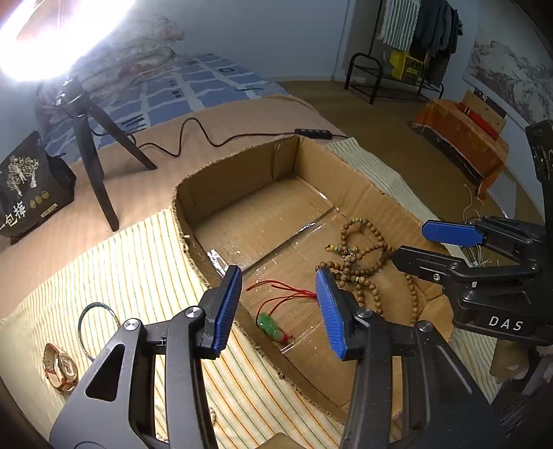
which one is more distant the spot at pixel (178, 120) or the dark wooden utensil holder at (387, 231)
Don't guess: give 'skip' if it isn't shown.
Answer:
skip
Is there a striped cloth in view? Reply YES or NO.
Answer:
YES
